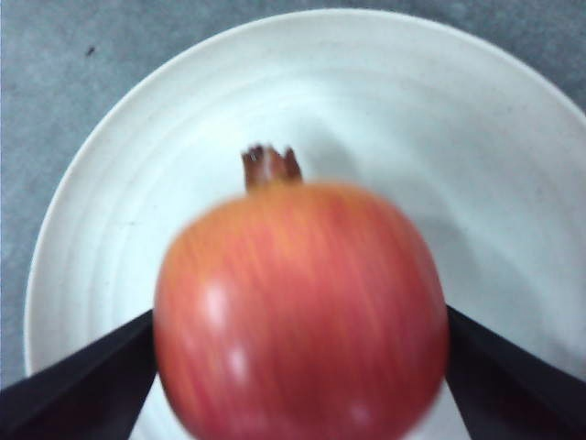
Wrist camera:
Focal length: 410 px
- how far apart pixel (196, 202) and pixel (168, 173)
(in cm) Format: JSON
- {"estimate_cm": 1.5}
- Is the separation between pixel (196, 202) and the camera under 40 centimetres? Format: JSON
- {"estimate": true}
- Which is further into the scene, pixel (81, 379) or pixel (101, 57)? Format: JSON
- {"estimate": "pixel (101, 57)"}
